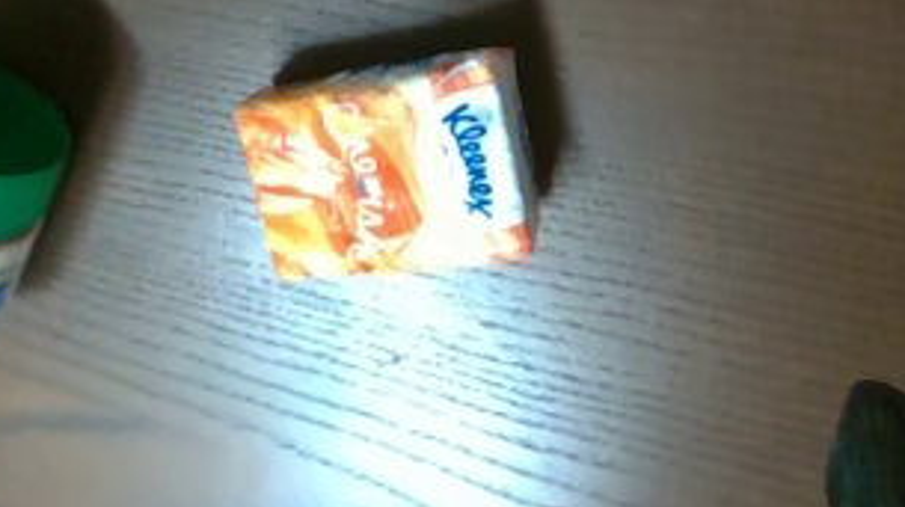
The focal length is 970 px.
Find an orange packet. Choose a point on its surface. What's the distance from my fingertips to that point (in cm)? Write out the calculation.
Where the fingertips would meet: at (330, 470), depth ≈ 9.5 cm
Orange packet: at (390, 161), depth ≈ 24.4 cm
Ahead = object depth - fingertip depth = 24.4 - 9.5 = 14.9 cm
Right of the fingertips ≈ 1.5 cm
Down from the fingertips ≈ -2.3 cm
Distance = sqrt(ahead^2 + right^2 + down^2) = sqrt(14.9^2 + 1.5^2 + (-2.3)^2) = 15.2 cm
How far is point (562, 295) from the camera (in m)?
0.273
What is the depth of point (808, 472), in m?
0.266
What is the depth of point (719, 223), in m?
0.255
